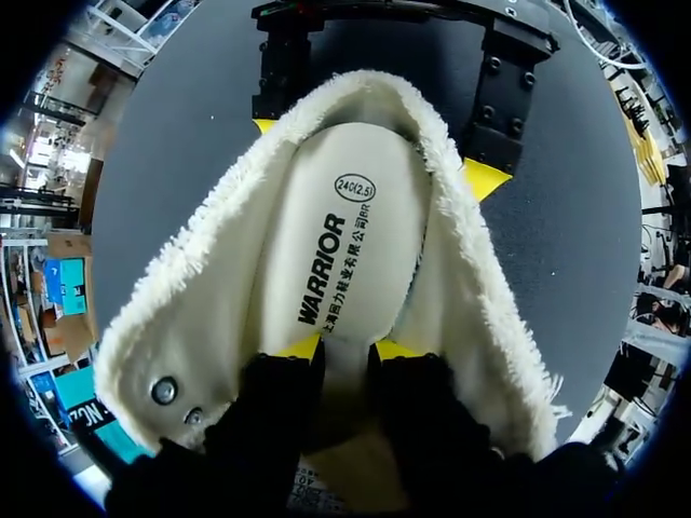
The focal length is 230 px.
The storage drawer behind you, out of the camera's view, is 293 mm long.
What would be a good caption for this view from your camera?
A robot's yellow-tipped gripper reaches into a cream item with frayed edges and a printed white insole.
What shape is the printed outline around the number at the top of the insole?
An oval
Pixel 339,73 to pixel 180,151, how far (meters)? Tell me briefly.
0.136 m
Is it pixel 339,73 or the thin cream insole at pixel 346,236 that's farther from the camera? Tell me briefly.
Pixel 339,73 is further away.
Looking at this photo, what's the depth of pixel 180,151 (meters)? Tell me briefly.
The camera is 0.135 m from pixel 180,151.
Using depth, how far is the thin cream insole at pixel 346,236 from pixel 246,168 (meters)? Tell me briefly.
approx 0.047 m
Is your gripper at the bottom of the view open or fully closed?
Partly open
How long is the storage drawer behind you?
293 mm
